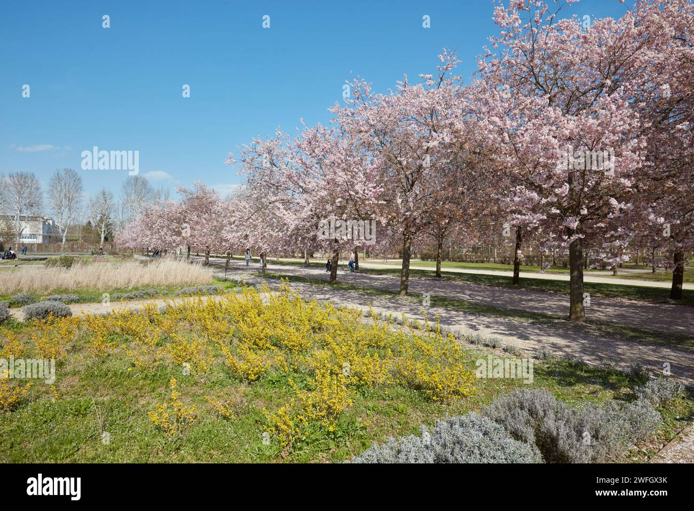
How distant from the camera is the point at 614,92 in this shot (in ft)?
32.0

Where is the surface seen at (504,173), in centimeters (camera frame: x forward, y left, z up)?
(1118, -531, 277)

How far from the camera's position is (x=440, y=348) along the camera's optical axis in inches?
280

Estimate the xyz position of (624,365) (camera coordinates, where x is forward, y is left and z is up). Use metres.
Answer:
(6.96, -5.83, -2.32)

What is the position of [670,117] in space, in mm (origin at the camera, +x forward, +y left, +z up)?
(9328, -9122, 3888)

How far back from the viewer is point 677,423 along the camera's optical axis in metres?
4.66

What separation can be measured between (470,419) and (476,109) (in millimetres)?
11514

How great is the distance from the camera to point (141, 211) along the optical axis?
57.0 m

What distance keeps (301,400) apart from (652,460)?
436cm

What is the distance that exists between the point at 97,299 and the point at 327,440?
45.9 ft

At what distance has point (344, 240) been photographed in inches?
655

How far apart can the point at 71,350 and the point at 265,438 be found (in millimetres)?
6233

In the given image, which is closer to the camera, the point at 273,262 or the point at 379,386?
the point at 379,386

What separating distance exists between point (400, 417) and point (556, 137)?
931cm

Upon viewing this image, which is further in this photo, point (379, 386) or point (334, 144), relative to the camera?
point (334, 144)

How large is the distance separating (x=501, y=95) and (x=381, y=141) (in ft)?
17.9

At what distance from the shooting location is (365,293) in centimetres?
1731

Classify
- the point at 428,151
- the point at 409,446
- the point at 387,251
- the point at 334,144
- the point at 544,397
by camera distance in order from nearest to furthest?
the point at 409,446 < the point at 544,397 < the point at 428,151 < the point at 334,144 < the point at 387,251

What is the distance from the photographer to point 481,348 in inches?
321

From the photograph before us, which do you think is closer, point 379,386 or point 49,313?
point 379,386

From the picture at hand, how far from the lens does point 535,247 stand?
14172 millimetres

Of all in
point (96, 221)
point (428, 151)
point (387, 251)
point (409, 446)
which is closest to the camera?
point (409, 446)

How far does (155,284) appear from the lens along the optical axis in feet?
57.3
